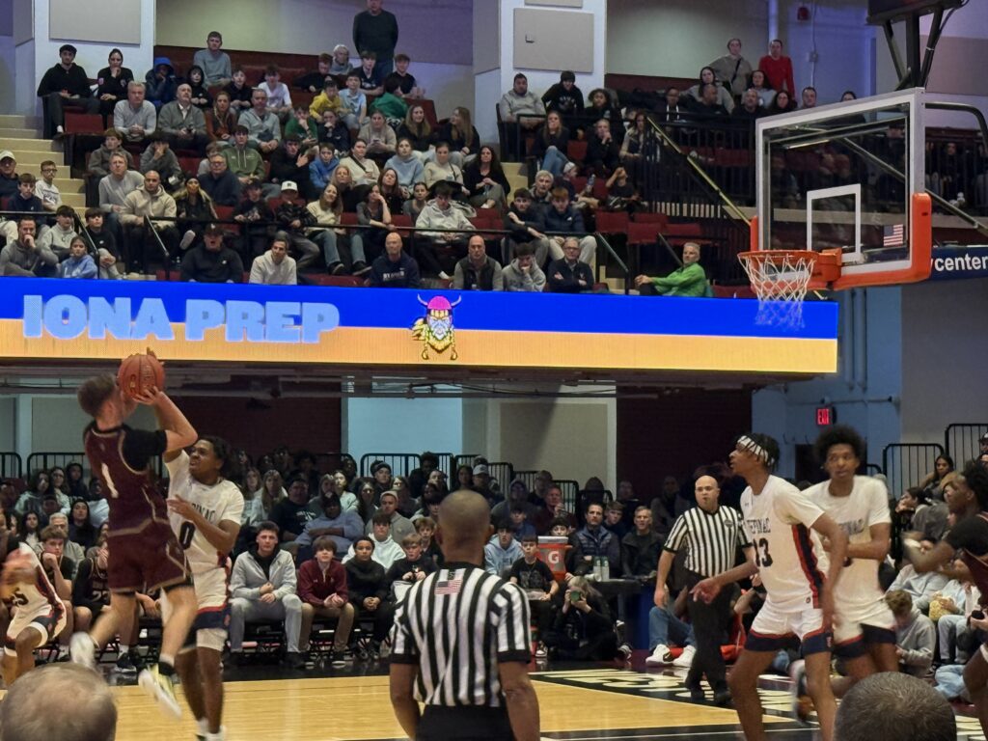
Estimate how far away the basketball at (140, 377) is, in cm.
904.7
